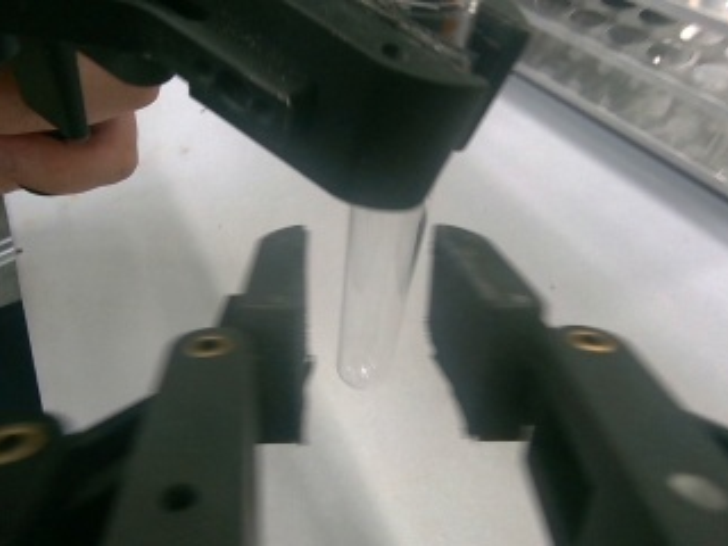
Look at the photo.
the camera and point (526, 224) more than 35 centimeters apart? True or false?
False.
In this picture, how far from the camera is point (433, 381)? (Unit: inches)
7.6
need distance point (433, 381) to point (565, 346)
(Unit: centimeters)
12.9
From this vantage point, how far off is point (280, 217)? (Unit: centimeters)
25.0
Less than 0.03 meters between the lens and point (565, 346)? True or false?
False.
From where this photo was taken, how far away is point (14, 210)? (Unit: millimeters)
266
